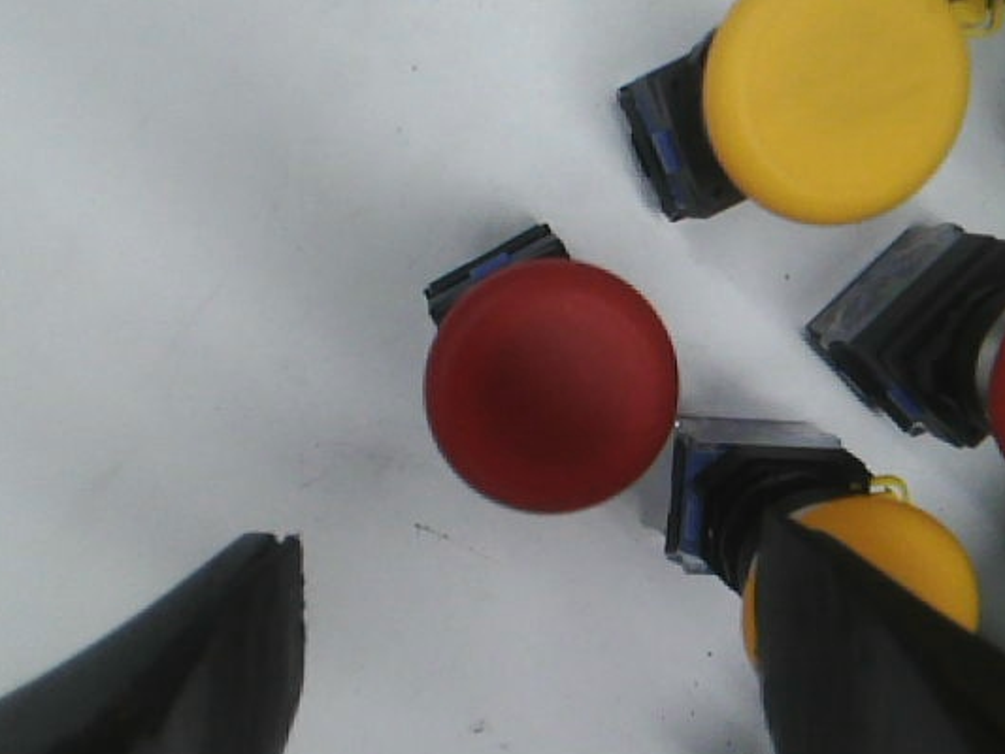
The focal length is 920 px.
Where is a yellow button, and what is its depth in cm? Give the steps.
Location: (838, 66)
Opposite edges: (704, 96), (966, 96)
Size in pixels = 966 - 704 = 262 px
Physical size ≈ 3.8 cm
Depth = focal length * physical size / size in pixels = 920 * 3.8 / 262 = 13.3 cm
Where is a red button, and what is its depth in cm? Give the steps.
Location: (553, 359)
Opposite edges: (425, 386), (677, 386)
Size in pixels = 677 - 425 = 252 px
Physical size ≈ 3.8 cm
Depth = focal length * physical size / size in pixels = 920 * 3.8 / 252 = 13.9 cm
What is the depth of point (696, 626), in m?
0.228
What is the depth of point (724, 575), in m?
0.186
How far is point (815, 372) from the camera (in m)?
0.219
